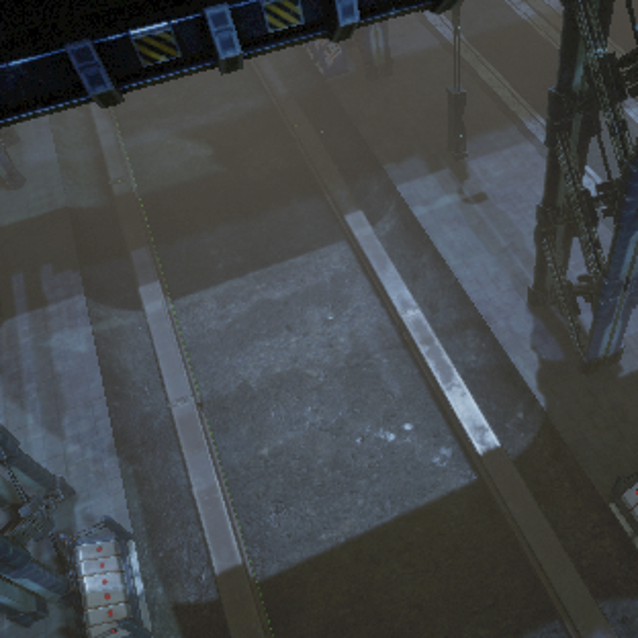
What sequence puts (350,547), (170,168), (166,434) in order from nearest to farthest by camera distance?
1. (350,547)
2. (166,434)
3. (170,168)

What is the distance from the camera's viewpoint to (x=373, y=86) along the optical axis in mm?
25354

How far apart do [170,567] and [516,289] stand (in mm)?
11379

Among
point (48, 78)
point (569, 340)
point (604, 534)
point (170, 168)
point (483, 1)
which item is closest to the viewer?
point (48, 78)

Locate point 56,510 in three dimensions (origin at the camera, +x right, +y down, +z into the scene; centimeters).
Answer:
(-594, 453, 1666)

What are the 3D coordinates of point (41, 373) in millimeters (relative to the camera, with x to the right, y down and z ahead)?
(-7200, 1521, 19402)

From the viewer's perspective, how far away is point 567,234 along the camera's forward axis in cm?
1563

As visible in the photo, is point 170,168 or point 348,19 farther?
point 170,168

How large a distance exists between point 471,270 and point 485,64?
10801 mm

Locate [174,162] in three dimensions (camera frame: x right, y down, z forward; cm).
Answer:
(-505, -577, 2616)

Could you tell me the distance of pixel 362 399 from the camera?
18104 mm

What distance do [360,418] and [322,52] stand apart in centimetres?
1476

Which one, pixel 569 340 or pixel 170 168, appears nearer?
pixel 569 340

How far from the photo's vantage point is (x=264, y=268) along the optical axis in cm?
2190

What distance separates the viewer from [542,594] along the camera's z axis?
45.7 feet

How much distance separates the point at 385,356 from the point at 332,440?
117 inches

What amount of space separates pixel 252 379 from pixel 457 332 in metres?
5.99

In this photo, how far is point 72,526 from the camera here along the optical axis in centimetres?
1630

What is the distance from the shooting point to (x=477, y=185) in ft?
69.0

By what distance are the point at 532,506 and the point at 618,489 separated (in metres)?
2.11

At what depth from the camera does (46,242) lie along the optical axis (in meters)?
22.8

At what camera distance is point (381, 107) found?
80.3 feet

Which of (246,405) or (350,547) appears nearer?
(350,547)
